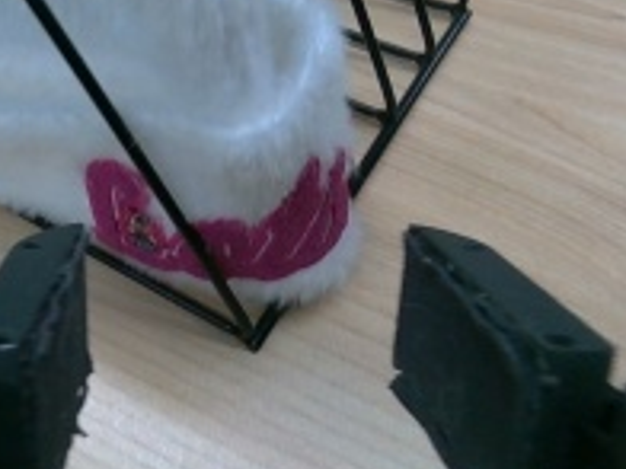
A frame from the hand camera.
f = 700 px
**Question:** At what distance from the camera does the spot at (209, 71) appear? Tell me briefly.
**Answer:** The depth at the spot at (209, 71) is 140 mm.

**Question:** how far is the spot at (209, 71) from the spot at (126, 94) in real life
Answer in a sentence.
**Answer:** From the spot at (126, 94) to the spot at (209, 71) it is 20 mm.

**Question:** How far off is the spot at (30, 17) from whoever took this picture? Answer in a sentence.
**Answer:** The z-distance from the camera to the spot at (30, 17) is 149 mm.

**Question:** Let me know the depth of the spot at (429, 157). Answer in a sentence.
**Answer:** From where the picture was taken, the spot at (429, 157) is about 239 mm away.

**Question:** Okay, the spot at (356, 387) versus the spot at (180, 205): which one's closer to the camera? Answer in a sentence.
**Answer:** Of the two, the spot at (356, 387) and the spot at (180, 205), the one nearest the camera is the spot at (180, 205).

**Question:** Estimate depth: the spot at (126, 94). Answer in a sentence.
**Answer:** From where the picture was taken, the spot at (126, 94) is about 146 mm away.

